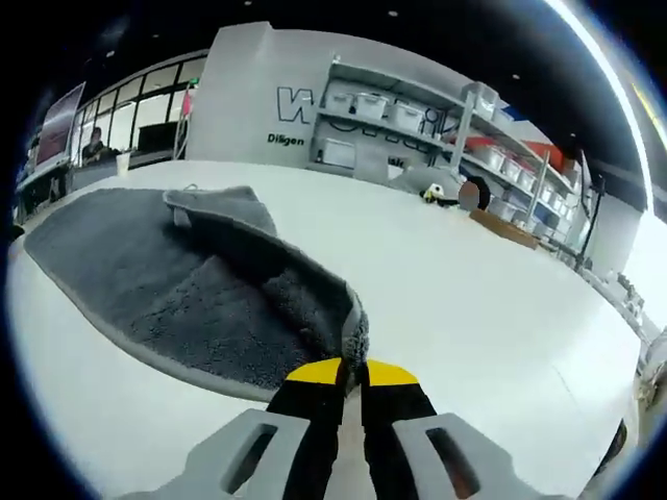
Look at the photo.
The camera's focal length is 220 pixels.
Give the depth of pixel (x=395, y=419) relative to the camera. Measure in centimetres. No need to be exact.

6 cm

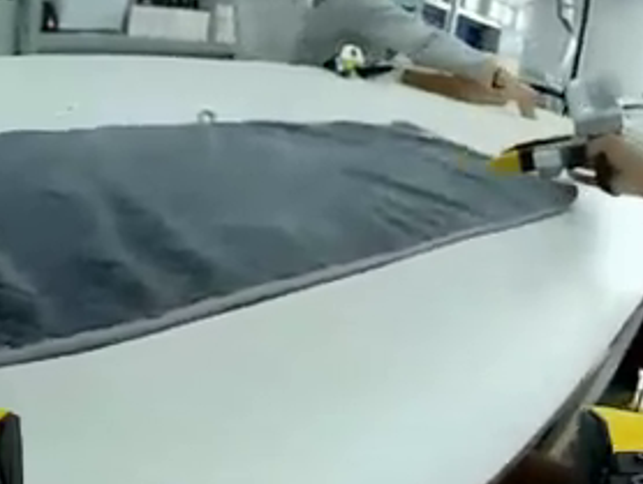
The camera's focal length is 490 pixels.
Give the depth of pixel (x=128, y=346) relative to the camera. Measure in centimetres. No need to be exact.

21 cm

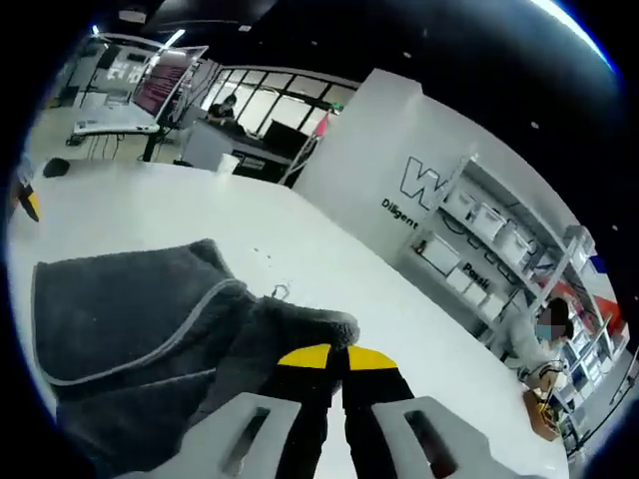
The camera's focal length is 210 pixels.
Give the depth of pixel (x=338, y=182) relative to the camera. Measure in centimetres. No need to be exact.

264 cm

